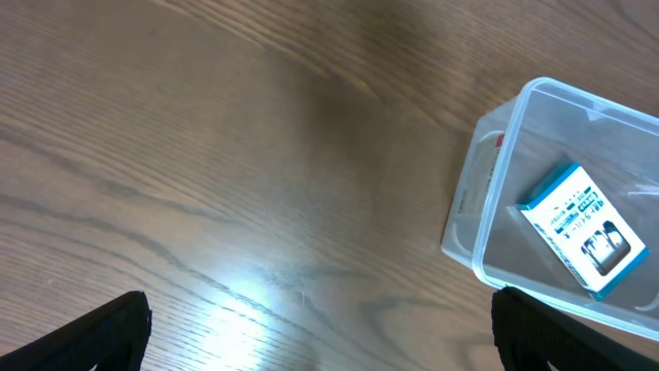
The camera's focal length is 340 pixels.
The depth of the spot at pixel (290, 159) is 0.36 m.
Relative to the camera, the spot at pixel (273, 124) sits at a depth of 0.36 m.
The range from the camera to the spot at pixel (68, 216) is 0.33 m.
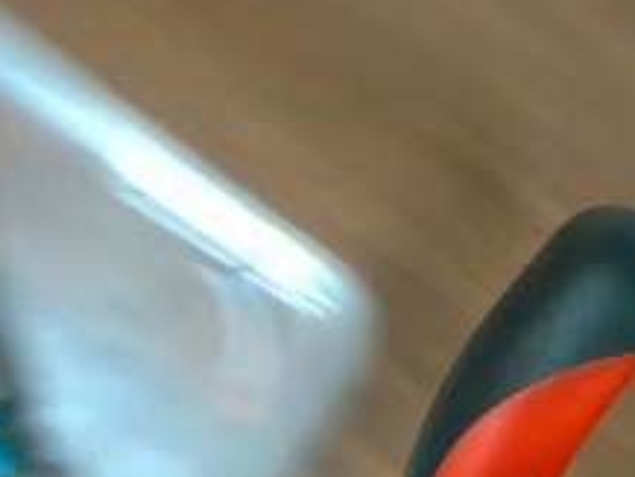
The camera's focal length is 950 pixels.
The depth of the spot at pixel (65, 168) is 0.33 m.
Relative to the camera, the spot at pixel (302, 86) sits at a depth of 0.33 m.
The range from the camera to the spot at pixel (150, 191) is 0.33 m.
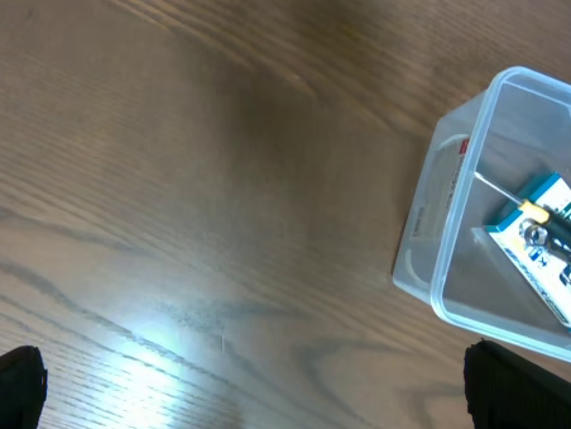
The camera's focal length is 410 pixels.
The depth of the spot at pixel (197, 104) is 0.35 m.
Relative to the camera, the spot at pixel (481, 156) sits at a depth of 0.39 m.
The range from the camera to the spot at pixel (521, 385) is 0.08 m.
